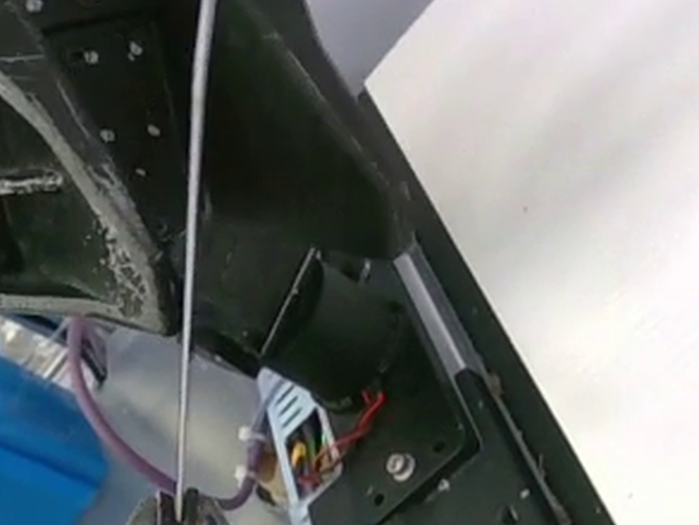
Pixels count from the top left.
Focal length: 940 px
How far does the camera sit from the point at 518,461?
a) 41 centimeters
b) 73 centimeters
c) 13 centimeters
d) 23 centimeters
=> a)
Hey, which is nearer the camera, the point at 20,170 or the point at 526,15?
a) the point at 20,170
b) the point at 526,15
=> a)
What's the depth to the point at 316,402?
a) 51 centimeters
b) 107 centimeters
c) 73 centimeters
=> a)
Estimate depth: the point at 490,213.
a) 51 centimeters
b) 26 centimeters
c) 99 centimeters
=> a)
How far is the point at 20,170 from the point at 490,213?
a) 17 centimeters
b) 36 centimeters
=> b)
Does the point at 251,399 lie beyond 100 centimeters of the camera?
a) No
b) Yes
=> a)
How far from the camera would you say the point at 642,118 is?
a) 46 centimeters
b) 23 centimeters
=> a)
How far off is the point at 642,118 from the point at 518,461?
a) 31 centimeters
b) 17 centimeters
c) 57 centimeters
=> b)
